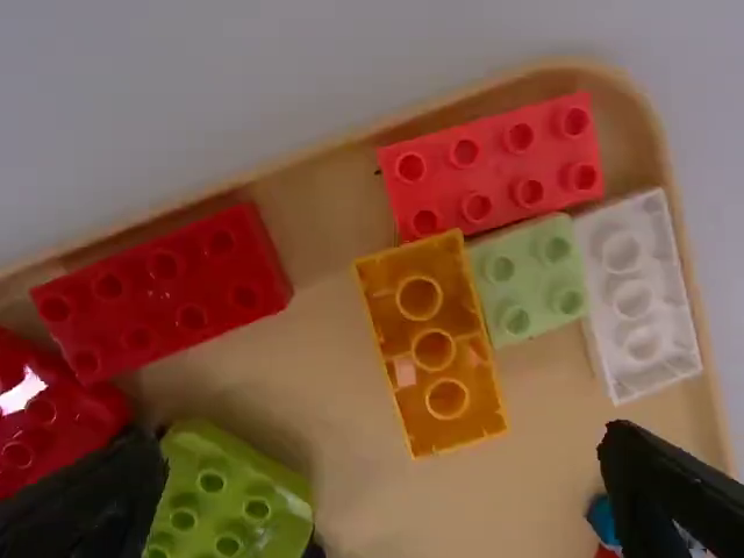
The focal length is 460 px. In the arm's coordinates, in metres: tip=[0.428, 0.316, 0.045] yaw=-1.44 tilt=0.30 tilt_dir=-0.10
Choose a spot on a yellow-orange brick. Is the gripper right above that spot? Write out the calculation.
Yellow-orange brick: at (433, 350)
Where the gripper would land: (370, 355)
Offset right in the picture ~ 0.017 m
Offset up in the picture ~ 0.009 m
Picture right, in the arm's axes = (cos(yaw), sin(yaw)) = (cos(-1.44), sin(-1.44)) = (0.130, -0.991)
Picture up, in the arm's axes = (-sin(yaw), cos(yaw)) = (0.991, 0.130)
Move = offset right * picture right + offset up * picture up = 0.017 * (0.130, -0.991) + 0.009 * (0.991, 0.130) = (0.011, -0.016) m
Goal = tip + move = (0.428, 0.316) + (0.011, -0.016) = (0.439, 0.300) m
Distance to move = sqrt(0.011**2 + (-0.016)**2) = 0.019 m
Lined up (within 0.02 m)? 0.019 < 0.02, so yes
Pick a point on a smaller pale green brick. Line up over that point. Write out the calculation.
Smaller pale green brick: at (529, 280)
Where the gripper would land: (370, 355)
Offset right in the picture ~ 0.046 m
Offset up in the picture ~ 0.028 m
Picture right, in the arm's axes = (cos(yaw), sin(yaw)) = (cos(-1.44), sin(-1.44)) = (0.130, -0.991)
Picture up, in the arm's axes = (-sin(yaw), cos(yaw)) = (0.991, 0.130)
Move = offset right * picture right + offset up * picture up = 0.046 * (0.130, -0.991) + 0.028 * (0.991, 0.130) = (0.034, -0.042) m
Goal = tip + move = (0.428, 0.316) + (0.034, -0.042) = (0.462, 0.274) m
Distance to move = sqrt(0.034**2 + (-0.042)**2) = 0.054 m
Lined up to begin with (within 0.02 m)? 0.054 >= 0.02, so no
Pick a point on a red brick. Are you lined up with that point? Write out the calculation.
Red brick: at (500, 163)
Where the gripper would land: (370, 355)
Offset right in the picture ~ 0.038 m
Offset up in the picture ~ 0.063 m
Picture right, in the arm's axes = (cos(yaw), sin(yaw)) = (cos(-1.44), sin(-1.44)) = (0.130, -0.991)
Picture up, in the arm's axes = (-sin(yaw), cos(yaw)) = (0.991, 0.130)
Move = offset right * picture right + offset up * picture up = 0.038 * (0.130, -0.991) + 0.063 * (0.991, 0.130) = (0.067, -0.029) m
Goal = tip + move = (0.428, 0.316) + (0.067, -0.029) = (0.495, 0.287) m
Distance to move = sqrt(0.067**2 + (-0.029)**2) = 0.073 m
Lined up (within 0.02 m)? 0.073 >= 0.02, so no
